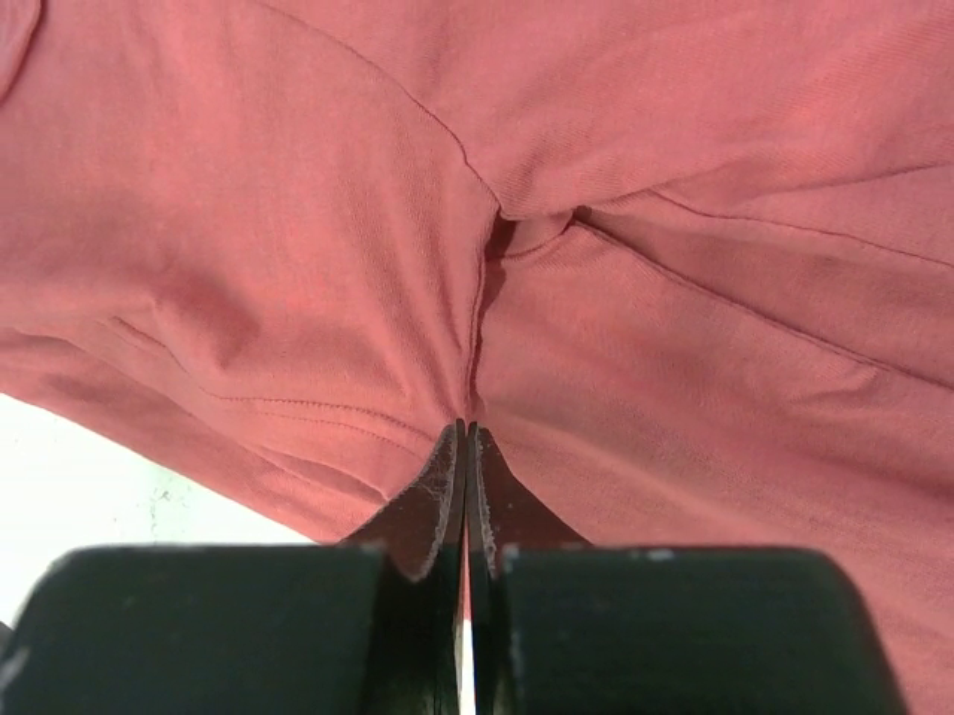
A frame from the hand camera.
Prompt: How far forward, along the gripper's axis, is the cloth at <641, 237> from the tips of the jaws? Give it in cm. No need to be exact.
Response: about 3 cm

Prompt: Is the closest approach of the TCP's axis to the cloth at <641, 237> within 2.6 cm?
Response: no

